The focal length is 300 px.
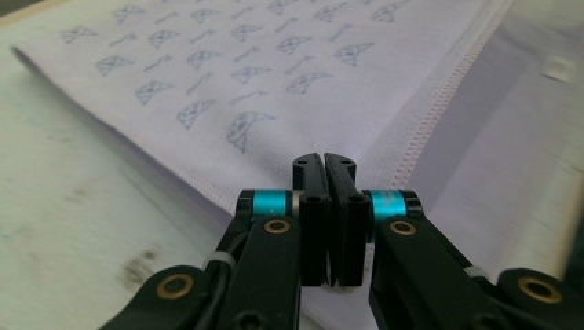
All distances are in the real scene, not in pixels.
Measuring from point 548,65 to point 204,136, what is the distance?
0.984ft

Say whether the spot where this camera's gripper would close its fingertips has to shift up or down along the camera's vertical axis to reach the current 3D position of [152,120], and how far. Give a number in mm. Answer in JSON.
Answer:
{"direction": "up", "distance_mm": 40}

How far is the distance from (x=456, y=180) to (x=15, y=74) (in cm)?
37.4

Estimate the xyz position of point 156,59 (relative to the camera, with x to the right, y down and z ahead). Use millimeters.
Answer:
(-121, -94, 265)

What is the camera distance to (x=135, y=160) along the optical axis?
0.208 m

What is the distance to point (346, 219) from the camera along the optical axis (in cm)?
7.9

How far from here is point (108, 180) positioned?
0.649 feet

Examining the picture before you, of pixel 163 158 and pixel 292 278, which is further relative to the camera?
pixel 163 158

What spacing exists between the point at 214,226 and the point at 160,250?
3.2 cm

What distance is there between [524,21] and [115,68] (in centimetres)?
40.0

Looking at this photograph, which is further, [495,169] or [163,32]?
[163,32]

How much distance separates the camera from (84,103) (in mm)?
227

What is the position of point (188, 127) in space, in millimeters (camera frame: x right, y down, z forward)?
(-73, -27, 210)

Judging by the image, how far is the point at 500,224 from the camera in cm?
17.6

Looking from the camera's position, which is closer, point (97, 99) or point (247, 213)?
point (247, 213)

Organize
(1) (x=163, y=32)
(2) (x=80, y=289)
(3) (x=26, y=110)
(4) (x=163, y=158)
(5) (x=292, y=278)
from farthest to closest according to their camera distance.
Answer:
(1) (x=163, y=32) → (3) (x=26, y=110) → (4) (x=163, y=158) → (2) (x=80, y=289) → (5) (x=292, y=278)

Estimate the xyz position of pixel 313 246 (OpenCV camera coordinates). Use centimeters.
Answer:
(0.6, 2.3, 8.3)

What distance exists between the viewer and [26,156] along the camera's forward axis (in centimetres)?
21.2

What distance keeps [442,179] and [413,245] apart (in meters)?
0.147

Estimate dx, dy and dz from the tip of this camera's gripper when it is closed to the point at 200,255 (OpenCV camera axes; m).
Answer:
(-0.061, 0.043, 0.054)

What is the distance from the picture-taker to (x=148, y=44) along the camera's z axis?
0.280 m

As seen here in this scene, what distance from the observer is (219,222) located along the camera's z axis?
0.588 feet

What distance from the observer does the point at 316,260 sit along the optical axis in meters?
0.084

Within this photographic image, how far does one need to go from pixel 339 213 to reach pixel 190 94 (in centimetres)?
18.8

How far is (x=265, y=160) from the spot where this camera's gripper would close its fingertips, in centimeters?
7.5

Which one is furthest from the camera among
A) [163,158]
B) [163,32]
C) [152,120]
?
[163,32]

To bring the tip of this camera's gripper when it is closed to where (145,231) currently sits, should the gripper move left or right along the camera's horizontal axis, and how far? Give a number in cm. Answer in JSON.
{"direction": "left", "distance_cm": 9.7}
